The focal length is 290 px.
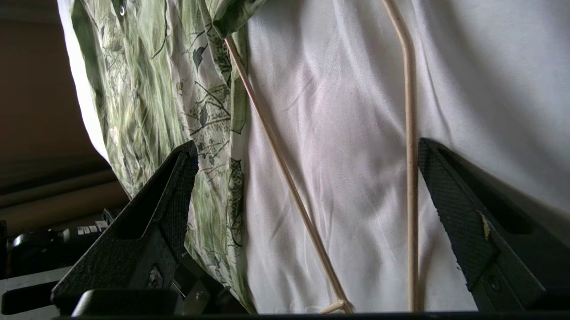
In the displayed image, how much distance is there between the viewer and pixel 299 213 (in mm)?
182

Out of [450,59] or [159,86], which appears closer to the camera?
[450,59]

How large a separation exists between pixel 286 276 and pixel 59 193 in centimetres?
155.0

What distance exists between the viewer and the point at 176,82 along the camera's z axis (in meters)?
0.26

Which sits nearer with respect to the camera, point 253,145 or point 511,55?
point 511,55

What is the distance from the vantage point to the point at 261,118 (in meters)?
0.18

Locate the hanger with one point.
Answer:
(409, 133)

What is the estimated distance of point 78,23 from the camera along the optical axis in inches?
19.35

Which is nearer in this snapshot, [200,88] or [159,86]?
[200,88]

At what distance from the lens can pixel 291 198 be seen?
18.5cm

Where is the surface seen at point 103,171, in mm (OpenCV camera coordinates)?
(-936, 51, 1447)

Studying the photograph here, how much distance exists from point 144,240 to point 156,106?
0.32 metres

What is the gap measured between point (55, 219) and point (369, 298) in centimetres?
161.9

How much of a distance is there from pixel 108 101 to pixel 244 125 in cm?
45.6

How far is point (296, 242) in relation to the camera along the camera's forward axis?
19.0cm

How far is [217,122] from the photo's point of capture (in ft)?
0.76

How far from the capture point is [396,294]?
0.14 meters

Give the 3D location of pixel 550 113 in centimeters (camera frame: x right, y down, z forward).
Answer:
(7.5, -1.4, 8.1)
